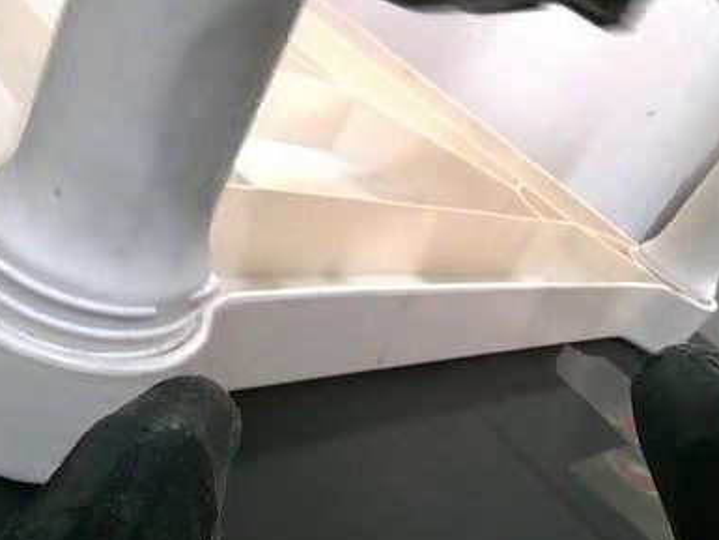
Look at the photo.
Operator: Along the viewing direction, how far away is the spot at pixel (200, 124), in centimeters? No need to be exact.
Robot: 16
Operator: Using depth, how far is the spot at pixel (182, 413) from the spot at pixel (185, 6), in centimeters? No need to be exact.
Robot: 9
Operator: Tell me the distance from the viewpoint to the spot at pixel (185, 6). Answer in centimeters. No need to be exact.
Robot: 14
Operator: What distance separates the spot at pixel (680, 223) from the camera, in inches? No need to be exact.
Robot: 20
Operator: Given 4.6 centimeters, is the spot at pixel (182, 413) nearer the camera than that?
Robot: no
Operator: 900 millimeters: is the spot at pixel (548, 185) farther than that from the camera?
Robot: no
